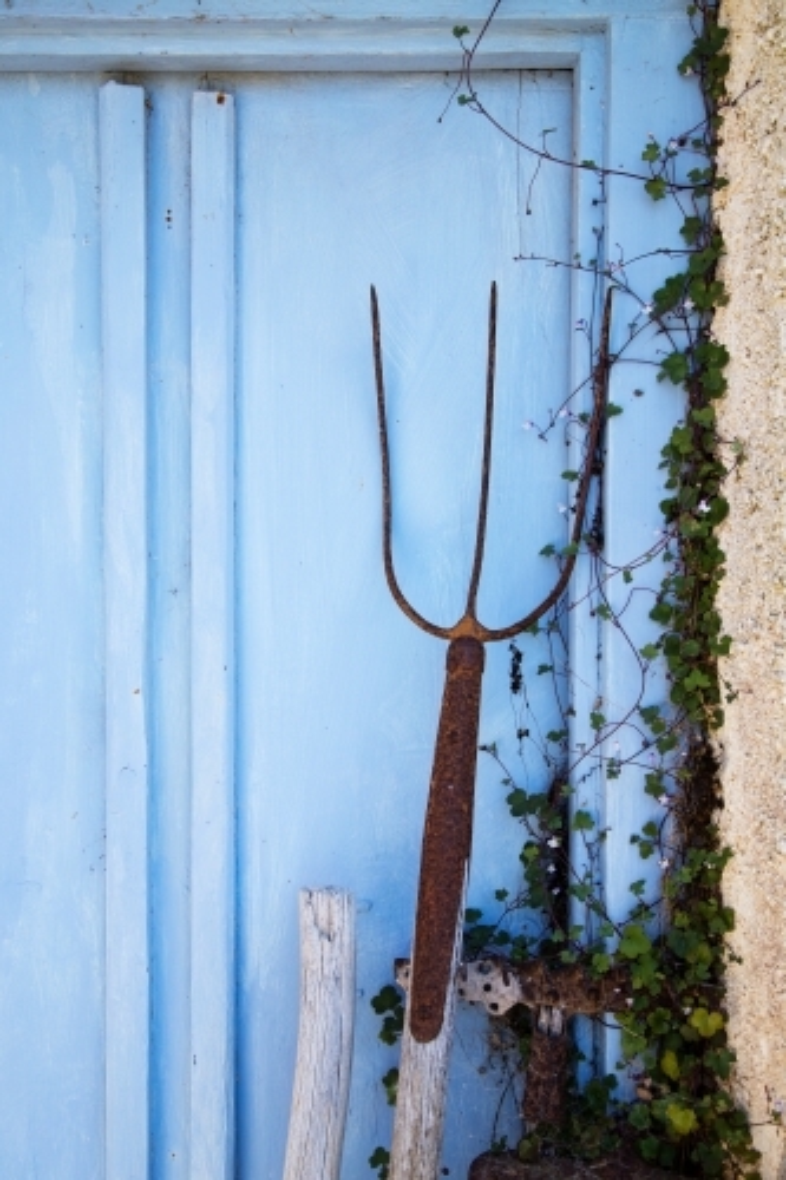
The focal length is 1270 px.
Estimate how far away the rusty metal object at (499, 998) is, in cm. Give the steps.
Endpoints: (397, 983), (629, 983)
Real size ≈ 38.5 cm
Size in the image = 629 − 397 = 232 px
Distance from the camera = focal length × real size ÷ size in the image = 1270 × 38.5 ÷ 232 = 210.8 cm
